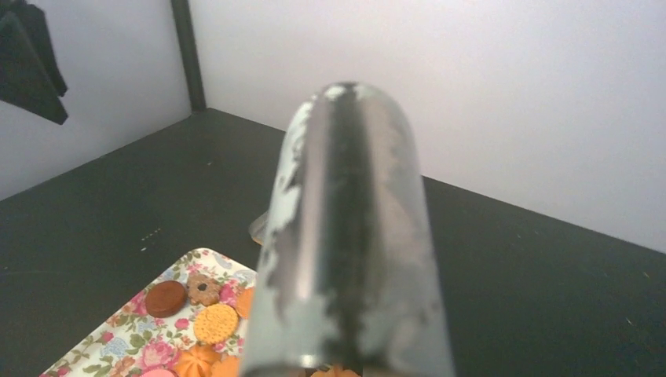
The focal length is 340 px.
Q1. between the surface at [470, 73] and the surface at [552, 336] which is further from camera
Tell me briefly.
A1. The farther one is the surface at [470, 73].

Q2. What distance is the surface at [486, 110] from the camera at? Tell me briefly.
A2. I'd say 0.554 metres.

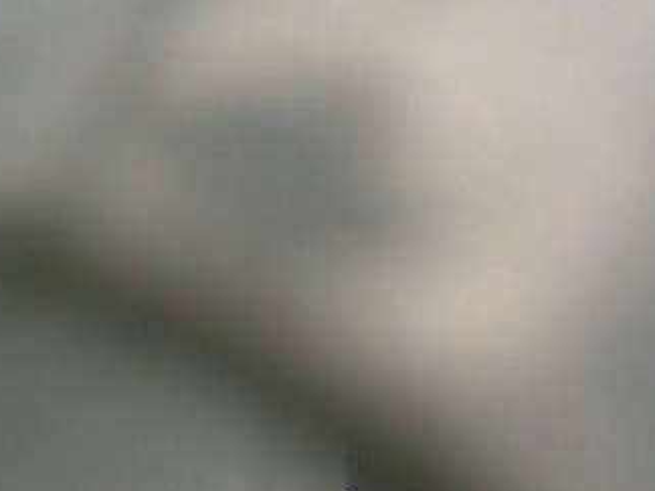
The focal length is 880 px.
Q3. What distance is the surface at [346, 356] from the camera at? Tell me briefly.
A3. I'd say 0.315 metres.

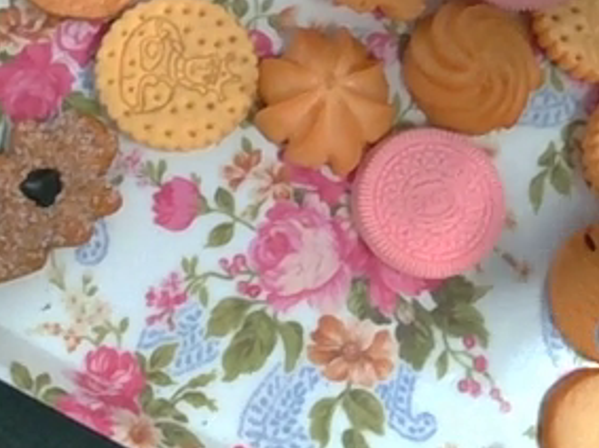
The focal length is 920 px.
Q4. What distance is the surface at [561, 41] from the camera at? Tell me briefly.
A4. I'd say 0.283 metres.

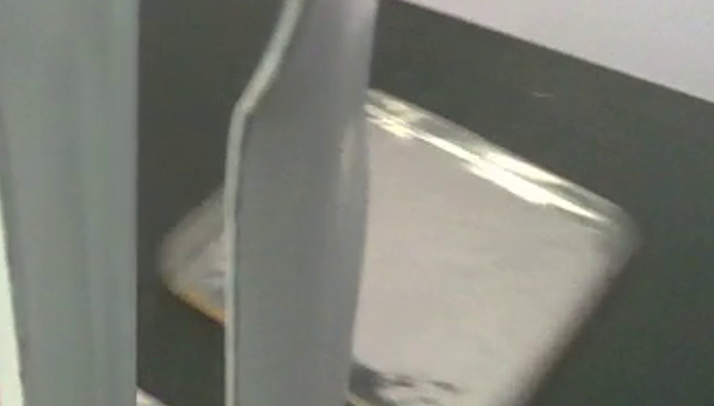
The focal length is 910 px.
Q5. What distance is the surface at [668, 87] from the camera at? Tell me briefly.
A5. I'd say 0.633 metres.

